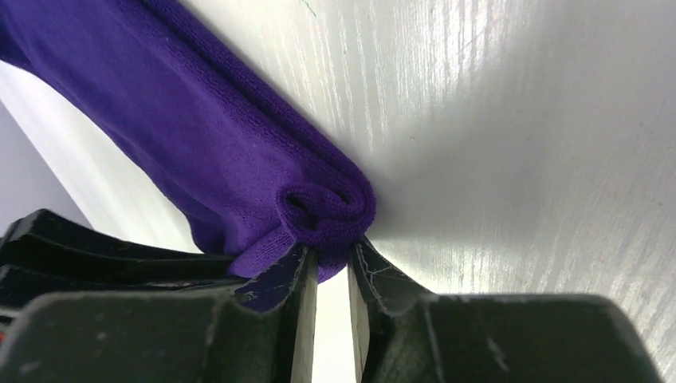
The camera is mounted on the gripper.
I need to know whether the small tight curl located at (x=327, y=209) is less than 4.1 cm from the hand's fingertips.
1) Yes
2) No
1
